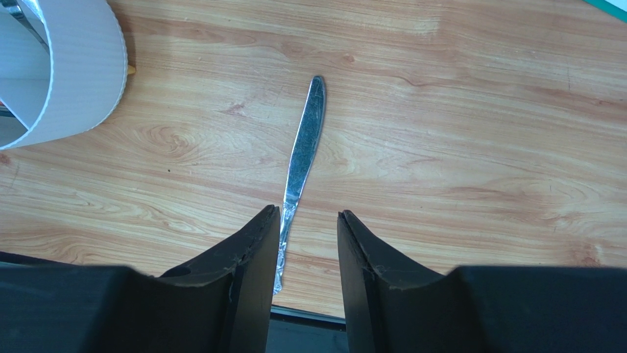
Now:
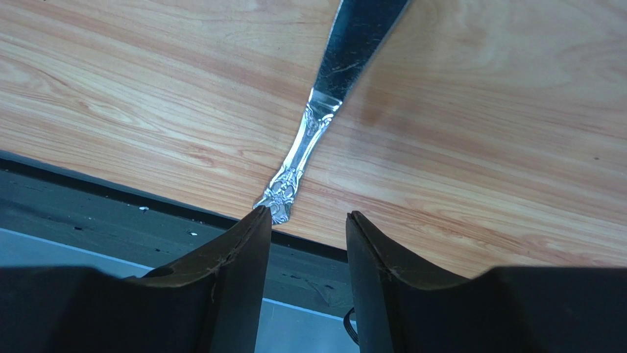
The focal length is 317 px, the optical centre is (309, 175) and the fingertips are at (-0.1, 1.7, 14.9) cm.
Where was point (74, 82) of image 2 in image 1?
[166, 209]
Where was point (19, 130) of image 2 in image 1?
[118, 249]
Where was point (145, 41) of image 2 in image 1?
[209, 183]
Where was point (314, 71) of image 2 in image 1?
[284, 185]
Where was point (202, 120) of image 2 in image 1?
[231, 221]
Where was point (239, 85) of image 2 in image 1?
[251, 198]
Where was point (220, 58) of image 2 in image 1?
[243, 186]
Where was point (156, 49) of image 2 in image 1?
[213, 186]
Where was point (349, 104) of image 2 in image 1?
[302, 199]
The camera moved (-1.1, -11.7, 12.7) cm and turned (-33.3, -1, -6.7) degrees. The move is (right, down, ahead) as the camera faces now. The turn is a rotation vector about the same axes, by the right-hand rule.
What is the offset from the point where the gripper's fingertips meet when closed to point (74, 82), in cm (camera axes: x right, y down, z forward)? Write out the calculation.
Match in image 1: (166, 209)
Lens distortion: small
With the camera's turn undone = (166, 209) rotated by (33.3, 1, 6.7) degrees = (163, -7)
Disparity in x = 163 - 74 = 89 px
Pixels from centre = 163 - 309 = -146 px
Depth = (focal length · move right - pixels from centre · move ahead) / disparity = (317 · (-1.1) - (-146) · 12.7) / 89 = (-348.7 - (-1854.2)) / 89 = 1505.5 / 89 = 16.9 cm
Right of the camera ≈ -12.7 cm
Down from the camera ≈ -5.0 cm
From the fingertips = (right, down, depth) - fingertips = (-12.7, -5.0, 16.9) - (-0.1, 1.7, 14.9) = (-12.6, -6.7, 2.0) cm
Would the fingertips close on that exact spot? no
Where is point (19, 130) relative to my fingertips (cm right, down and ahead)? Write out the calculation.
Match in image 1: (118, 249)
Lens distortion: small
With the camera's turn undone = (118, 249) rotated by (33.3, 1, 6.7) degrees = (118, 35)
Disparity in x = 118 - 19 = 99 px
Pixels from centre = 118 - 309 = -191 px
Depth = (focal length · move right - pixels from centre · move ahead) / disparity = (317 · (-1.1) - (-191) · 12.7) / 99 = (-348.7 - (-2425.7)) / 99 = 2077 / 99 = 21.0 cm
Right of the camera ≈ -19.5 cm
Down from the camera ≈ -3.0 cm
From the fingertips = (right, down, depth) - fingertips = (-19.5, -3.0, 21.0) - (-0.1, 1.7, 14.9) = (-19.4, -4.7, 6.1) cm
Would the fingertips close on that exact spot? no
